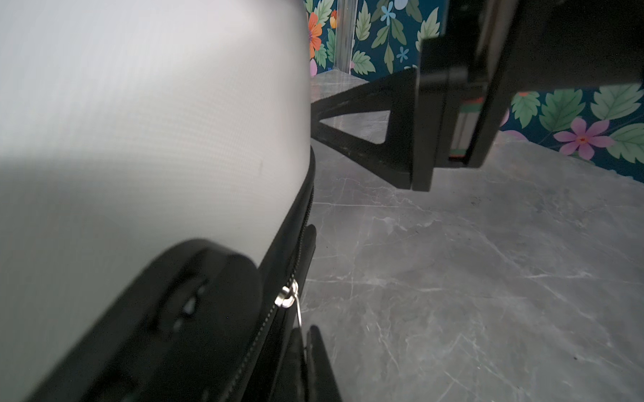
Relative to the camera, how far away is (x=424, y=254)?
9.44 inches

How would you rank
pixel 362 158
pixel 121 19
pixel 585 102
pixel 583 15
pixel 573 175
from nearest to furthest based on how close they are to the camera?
1. pixel 121 19
2. pixel 583 15
3. pixel 362 158
4. pixel 573 175
5. pixel 585 102

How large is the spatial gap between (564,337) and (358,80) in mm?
534

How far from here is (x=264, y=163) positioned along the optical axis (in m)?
0.082

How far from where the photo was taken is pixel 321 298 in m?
0.205

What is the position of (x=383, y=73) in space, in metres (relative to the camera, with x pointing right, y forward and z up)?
(0.145, 0.581, 0.283)

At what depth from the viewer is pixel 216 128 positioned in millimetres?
63

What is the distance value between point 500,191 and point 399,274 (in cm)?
18.7

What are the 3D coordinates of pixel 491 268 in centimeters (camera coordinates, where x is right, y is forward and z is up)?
(15.7, 23.1, -5.9)

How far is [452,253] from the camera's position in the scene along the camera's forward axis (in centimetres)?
24.2

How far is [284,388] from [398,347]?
0.147m

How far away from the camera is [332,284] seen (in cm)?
21.4

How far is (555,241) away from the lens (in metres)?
0.257

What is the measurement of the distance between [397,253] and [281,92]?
196mm

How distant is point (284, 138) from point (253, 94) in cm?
2.1

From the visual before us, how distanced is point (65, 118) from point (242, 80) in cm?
4.1

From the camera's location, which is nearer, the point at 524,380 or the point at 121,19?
the point at 121,19

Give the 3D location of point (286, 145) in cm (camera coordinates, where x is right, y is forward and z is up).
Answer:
(-1.4, 9.4, 2.1)

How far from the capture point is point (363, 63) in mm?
606

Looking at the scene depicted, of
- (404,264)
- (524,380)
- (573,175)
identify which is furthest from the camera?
(573,175)

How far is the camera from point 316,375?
0.068 m

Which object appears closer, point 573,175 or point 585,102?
point 573,175

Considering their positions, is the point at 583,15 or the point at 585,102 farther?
the point at 585,102
